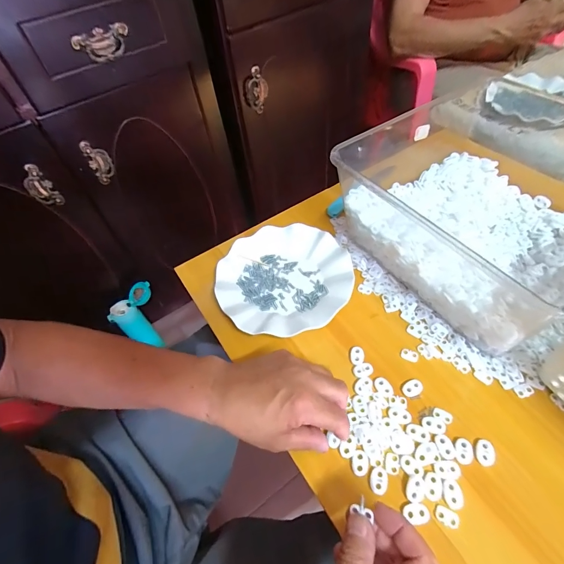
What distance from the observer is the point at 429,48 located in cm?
89.0

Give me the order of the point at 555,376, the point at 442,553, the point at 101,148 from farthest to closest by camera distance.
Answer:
1. the point at 101,148
2. the point at 555,376
3. the point at 442,553

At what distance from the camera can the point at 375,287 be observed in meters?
0.456

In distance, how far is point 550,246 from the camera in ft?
1.451

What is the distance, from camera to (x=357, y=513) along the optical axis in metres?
0.259

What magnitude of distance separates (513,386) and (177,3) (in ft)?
2.588

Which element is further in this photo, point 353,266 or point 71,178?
point 71,178

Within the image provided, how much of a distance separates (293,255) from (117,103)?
1.446 feet

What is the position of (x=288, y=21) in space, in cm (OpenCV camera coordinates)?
(1.3, -51.4, 66.3)

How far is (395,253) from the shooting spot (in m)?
0.421

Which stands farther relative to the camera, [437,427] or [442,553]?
[437,427]

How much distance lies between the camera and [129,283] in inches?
33.11

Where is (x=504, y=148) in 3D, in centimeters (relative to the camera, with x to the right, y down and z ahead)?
(42.1, -25.3, 63.6)

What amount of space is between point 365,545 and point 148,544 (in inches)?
10.34

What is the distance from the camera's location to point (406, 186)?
510 mm

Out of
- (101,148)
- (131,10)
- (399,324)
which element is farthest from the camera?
(101,148)

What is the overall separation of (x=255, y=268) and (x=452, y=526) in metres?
0.358

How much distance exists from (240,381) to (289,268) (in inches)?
8.55

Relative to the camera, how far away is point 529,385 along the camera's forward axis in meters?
0.358

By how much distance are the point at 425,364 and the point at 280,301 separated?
192mm

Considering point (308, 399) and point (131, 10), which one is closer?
point (308, 399)

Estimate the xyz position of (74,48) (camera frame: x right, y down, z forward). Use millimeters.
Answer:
(-321, -362, 521)

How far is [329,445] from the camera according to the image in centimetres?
33.5
